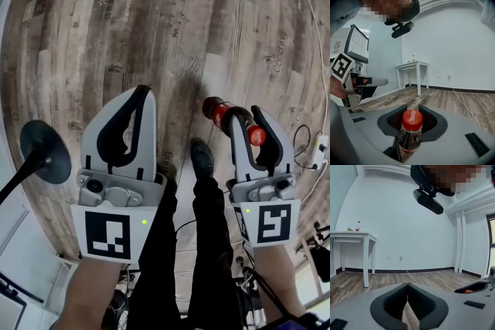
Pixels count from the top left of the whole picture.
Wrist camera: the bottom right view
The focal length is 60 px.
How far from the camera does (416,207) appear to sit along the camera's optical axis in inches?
60.66

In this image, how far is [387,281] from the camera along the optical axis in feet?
3.13

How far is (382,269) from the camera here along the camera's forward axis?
1.27 meters

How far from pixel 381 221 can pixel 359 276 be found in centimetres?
122.6

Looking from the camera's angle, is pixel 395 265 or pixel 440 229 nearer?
pixel 395 265

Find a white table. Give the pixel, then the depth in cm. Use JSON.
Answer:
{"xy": [350, 237], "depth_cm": 64.3}

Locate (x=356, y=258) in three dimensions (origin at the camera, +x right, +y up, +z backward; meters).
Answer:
(-1.181, -0.221, -1.066)

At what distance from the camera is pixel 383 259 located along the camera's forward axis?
1.28 m

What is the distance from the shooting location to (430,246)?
5.512ft

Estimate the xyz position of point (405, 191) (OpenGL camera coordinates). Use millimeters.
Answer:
(-158, 1530, -1429)

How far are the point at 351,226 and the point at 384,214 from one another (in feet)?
2.51

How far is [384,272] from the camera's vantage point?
128.1 centimetres

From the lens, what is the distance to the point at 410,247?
1.49m

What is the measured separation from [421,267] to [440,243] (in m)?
0.88

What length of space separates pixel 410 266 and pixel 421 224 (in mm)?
1086

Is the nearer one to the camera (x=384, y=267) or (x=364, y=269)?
(x=364, y=269)

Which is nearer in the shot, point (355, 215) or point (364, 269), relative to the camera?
point (364, 269)

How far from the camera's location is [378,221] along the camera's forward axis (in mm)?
1226
